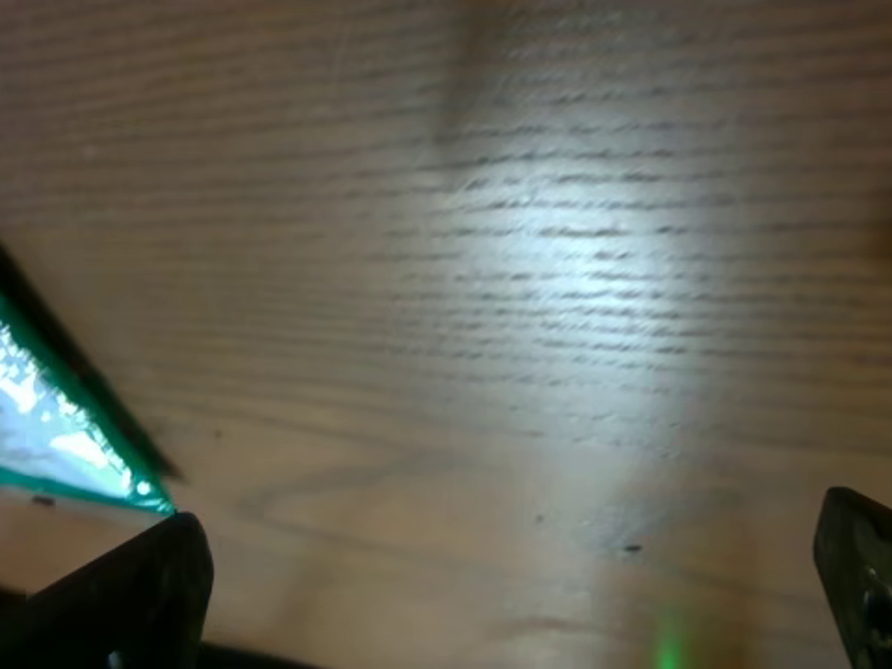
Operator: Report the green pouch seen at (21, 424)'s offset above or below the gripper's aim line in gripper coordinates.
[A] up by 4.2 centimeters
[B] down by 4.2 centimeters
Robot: [B] down by 4.2 centimeters
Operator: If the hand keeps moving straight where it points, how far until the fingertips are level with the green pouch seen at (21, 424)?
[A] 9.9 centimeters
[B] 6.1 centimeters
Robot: [A] 9.9 centimeters
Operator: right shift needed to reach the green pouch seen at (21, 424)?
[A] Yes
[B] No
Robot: [B] No
